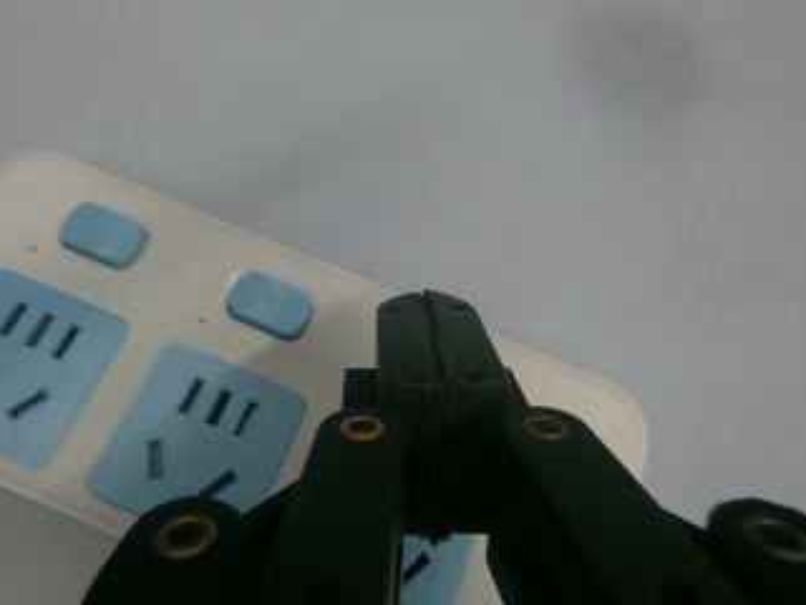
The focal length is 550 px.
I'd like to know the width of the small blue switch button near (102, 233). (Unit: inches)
0.5
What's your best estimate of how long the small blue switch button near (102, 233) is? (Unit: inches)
0.7
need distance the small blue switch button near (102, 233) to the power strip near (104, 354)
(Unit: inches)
1.1
